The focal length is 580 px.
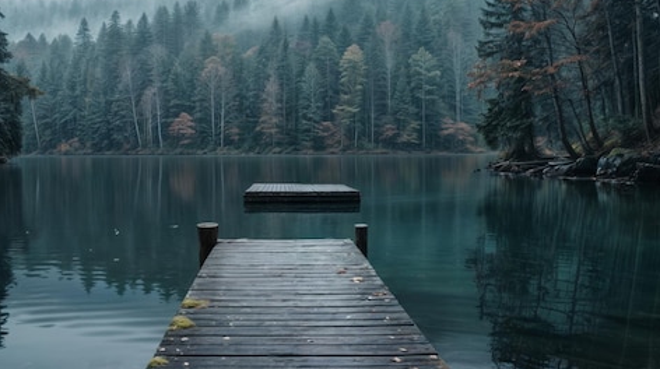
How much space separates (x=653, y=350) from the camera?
699 centimetres

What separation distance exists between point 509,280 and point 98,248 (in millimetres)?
9092

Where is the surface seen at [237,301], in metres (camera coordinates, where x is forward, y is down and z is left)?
(6.52, 1.31, 1.05)

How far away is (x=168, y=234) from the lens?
15538mm

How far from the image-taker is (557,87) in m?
35.7

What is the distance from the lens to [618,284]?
33.6ft

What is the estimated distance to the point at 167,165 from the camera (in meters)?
54.5

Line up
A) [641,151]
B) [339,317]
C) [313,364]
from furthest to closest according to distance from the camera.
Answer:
[641,151], [339,317], [313,364]

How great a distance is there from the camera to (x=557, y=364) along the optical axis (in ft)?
21.5

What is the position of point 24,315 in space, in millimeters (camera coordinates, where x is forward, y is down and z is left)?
(8208, 1884, 4399)

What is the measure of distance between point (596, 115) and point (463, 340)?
49.1 metres

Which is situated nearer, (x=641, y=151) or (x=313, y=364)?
(x=313, y=364)

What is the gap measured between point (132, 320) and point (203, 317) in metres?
2.77

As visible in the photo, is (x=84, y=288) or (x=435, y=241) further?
(x=435, y=241)

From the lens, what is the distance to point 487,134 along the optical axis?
41.8 metres

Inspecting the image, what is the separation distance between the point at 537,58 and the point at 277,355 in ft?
124

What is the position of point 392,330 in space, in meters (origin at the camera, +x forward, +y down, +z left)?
(5.47, 1.35, -0.57)

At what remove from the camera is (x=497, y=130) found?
135 feet

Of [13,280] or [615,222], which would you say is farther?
[615,222]

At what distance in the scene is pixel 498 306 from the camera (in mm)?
8905

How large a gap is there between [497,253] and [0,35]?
55519 mm

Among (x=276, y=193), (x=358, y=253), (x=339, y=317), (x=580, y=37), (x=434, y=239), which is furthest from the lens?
(x=580, y=37)

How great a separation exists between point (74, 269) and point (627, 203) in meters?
18.5
